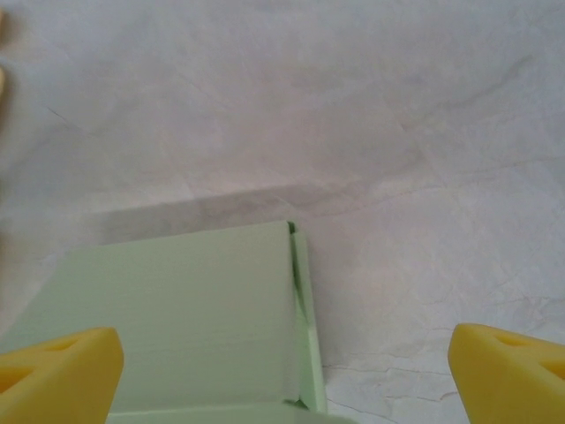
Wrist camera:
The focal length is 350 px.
how far away is the spot at pixel 423,397 from the camera in this shot
A) 5.6 inches
B) 2.6 inches
C) 3.8 inches
D) 8.3 inches
D

What's the z-distance of the spot at pixel 374,397 from the camera?
A) 14.5 inches
B) 8.5 inches
B

From this vantage point, how far off is the spot at pixel 419,56?
A) 9.4 inches
B) 5.3 inches
A

Which is nearer in depth, the spot at pixel 79,179 or the spot at pixel 535,136?
A) the spot at pixel 79,179
B) the spot at pixel 535,136
B

What depth does the camera see the spot at pixel 425,352 at?
A) 2.8 inches
B) 8.4 inches
C) 4.9 inches
B

How far is it from the spot at pixel 79,179 over to the spot at pixel 419,56?
A) 7.3 inches
B) 10.5 inches
B

